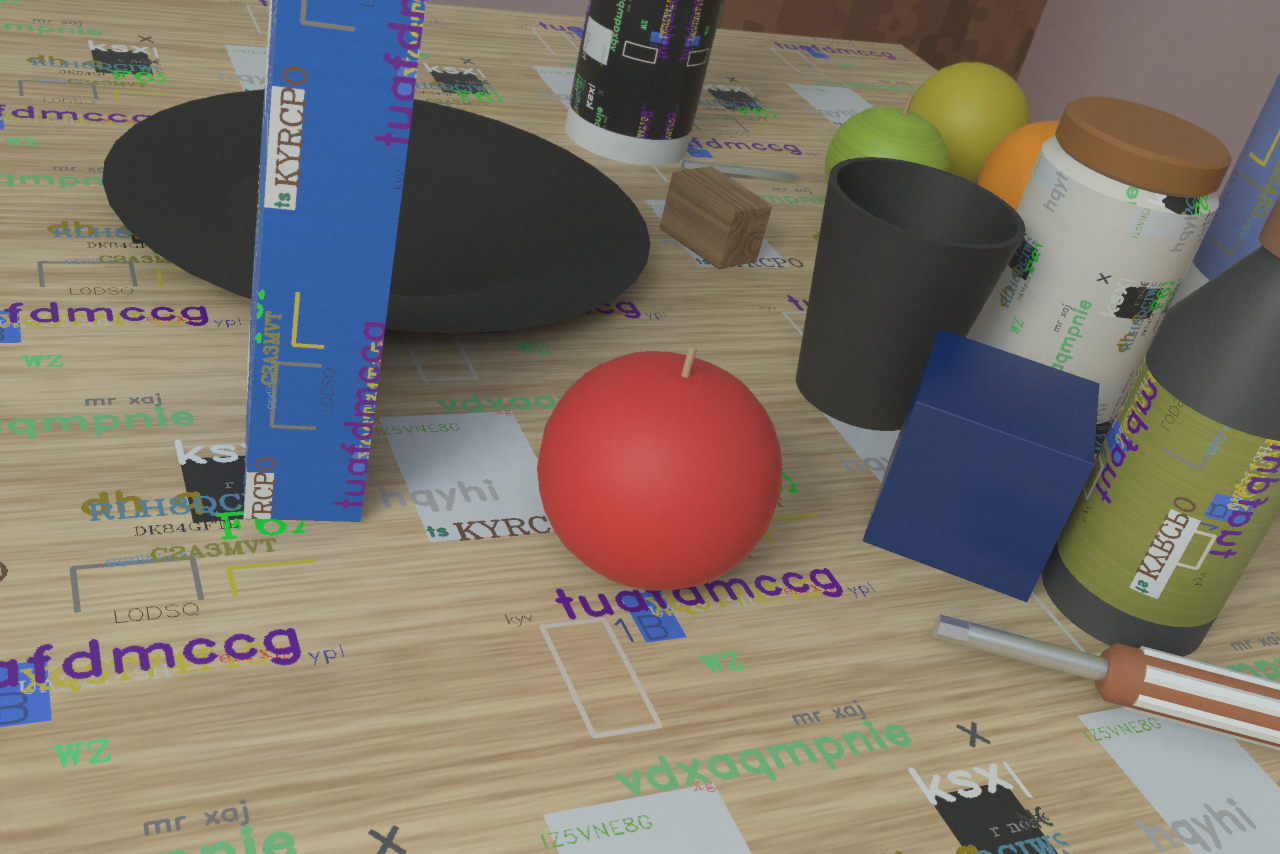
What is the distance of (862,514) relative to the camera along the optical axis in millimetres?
497

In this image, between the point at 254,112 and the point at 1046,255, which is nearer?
the point at 1046,255

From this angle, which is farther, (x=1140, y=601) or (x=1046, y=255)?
(x=1046, y=255)

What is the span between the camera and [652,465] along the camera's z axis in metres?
0.39

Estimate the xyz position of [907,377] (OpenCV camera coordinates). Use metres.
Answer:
(0.105, -0.019, 0.531)

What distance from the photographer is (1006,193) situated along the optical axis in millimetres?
698

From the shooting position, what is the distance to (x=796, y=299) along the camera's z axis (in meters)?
0.63

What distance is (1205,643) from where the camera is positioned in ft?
1.56

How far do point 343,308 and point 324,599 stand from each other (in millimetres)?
86

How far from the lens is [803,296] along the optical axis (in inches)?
25.11

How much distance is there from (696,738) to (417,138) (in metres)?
0.39

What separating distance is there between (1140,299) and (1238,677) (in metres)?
0.17

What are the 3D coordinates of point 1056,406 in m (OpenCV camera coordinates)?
(0.144, -0.007, 0.468)

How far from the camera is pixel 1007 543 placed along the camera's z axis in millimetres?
464

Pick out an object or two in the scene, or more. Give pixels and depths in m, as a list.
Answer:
- cup [895, 282]: 0.504 m
- plate [460, 222]: 0.617 m

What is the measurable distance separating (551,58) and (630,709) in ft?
1.82

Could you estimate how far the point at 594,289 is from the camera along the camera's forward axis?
1.857 ft

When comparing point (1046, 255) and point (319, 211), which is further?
point (1046, 255)
